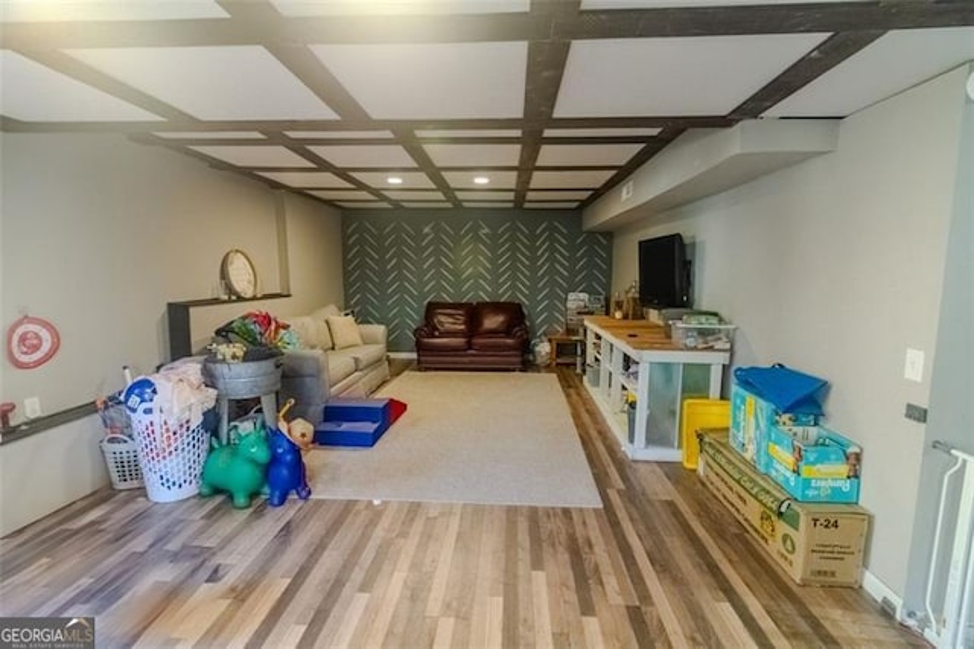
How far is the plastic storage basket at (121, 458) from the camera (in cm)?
297.3
